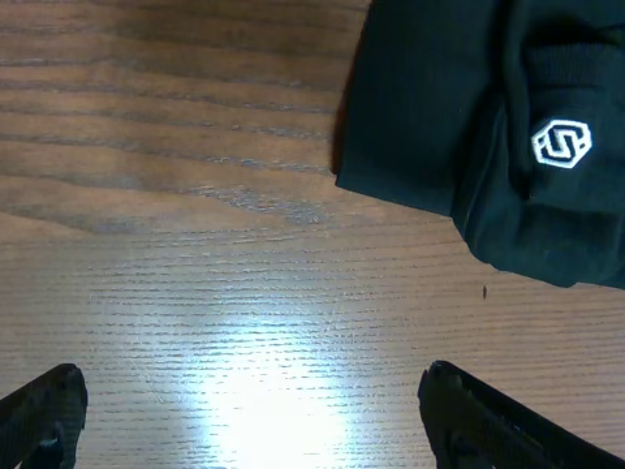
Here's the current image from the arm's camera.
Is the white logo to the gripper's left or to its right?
right
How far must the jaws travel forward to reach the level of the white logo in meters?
0.078
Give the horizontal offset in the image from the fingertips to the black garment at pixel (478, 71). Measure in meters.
right by 0.093
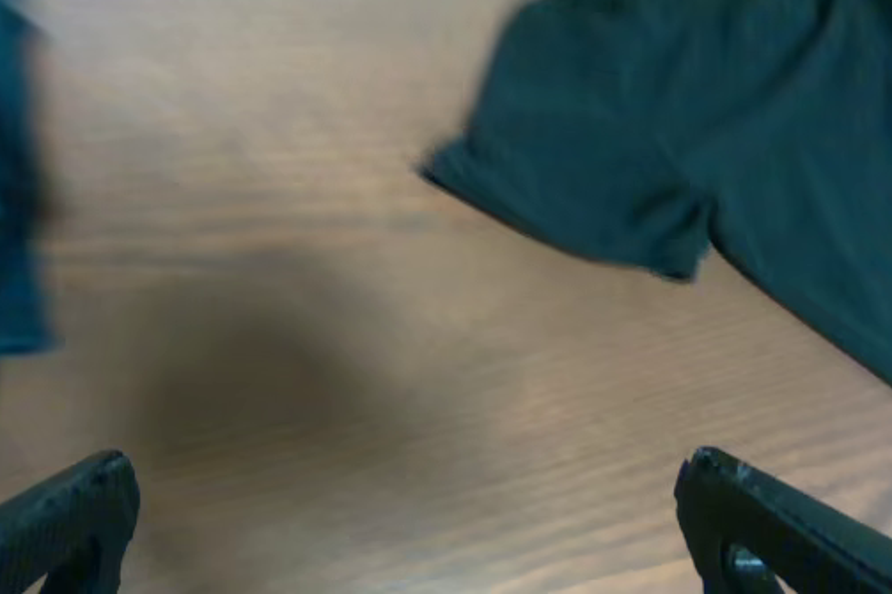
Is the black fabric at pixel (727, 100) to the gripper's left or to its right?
right
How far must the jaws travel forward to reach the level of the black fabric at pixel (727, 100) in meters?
0.312
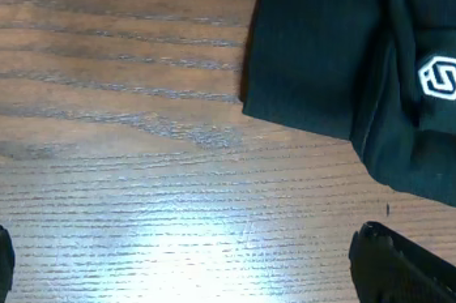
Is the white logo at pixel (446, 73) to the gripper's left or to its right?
right
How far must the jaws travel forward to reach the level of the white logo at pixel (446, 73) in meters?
0.082
